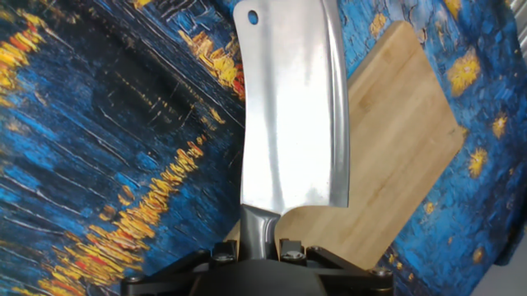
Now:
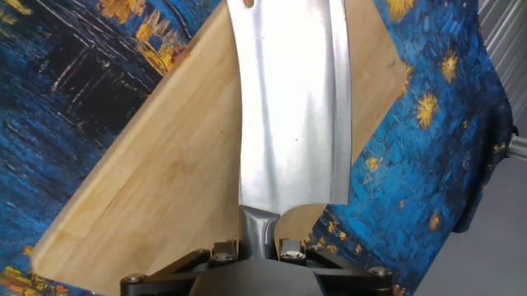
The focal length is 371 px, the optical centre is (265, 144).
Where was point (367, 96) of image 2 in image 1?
[430, 157]
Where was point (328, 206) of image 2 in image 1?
[392, 243]
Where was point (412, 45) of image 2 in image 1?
[469, 112]
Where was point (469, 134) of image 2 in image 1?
[514, 179]
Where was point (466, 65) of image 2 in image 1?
[514, 122]
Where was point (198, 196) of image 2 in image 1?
[304, 235]
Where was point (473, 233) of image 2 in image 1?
[512, 267]
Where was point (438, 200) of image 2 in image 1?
[482, 236]
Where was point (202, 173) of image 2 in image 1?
[309, 219]
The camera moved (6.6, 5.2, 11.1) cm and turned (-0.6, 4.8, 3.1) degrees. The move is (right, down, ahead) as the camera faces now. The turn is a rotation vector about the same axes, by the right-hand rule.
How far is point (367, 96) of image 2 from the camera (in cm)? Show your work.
Match in image 1: (430, 157)
Lens distortion: small
Without the rotation = (430, 157) rotated by (0.6, -4.8, -3.1) degrees = (394, 145)
Parallax in y = 145 - 96 = 49 px
Pixels from centre = 145 - 144 = 1 px
Depth = (focal length * move down - pixels from centre * move ahead) / parallax = (371 * 5.2 - 1 * 11.1) / 49 = (1929.2 - 11.1) / 49 = 1918.1 / 49 = 39.1 cm
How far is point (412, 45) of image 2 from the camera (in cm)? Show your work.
Match in image 1: (469, 112)
Lens distortion: small
Without the rotation = (469, 112) rotated by (0.6, -4.8, -3.1) degrees = (428, 100)
Parallax in y = 100 - 45 = 55 px
Pixels from centre = 100 - 144 = -44 px
Depth = (focal length * move down - pixels from centre * move ahead) / parallax = (371 * 5.2 - (-44) * 11.1) / 55 = (1929.2 - (-488.4)) / 55 = 2417.6 / 55 = 44.0 cm
